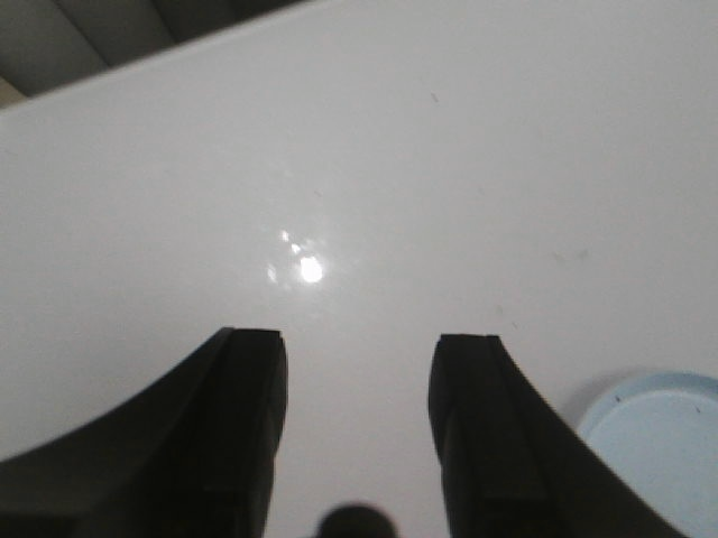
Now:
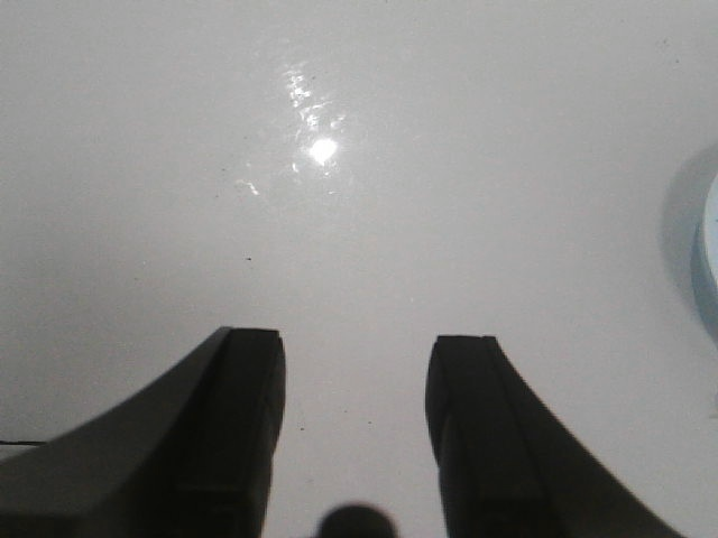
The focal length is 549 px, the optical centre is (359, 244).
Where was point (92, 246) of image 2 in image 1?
out of view
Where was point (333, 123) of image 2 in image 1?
hidden
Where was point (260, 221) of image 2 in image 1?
out of view
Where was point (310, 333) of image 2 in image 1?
out of view
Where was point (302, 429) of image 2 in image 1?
out of view
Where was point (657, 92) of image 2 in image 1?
hidden
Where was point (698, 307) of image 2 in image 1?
out of view
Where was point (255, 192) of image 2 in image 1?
out of view
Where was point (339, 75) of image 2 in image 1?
hidden
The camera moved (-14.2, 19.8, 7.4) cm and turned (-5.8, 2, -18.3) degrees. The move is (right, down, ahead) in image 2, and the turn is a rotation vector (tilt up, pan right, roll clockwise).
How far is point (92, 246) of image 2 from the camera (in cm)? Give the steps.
In image 1: out of view, so can't triangulate
Depth by eye ≈ 36.8 cm
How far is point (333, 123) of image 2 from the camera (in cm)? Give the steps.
In image 1: hidden, so can't triangulate
Depth by eye ≈ 40.2 cm
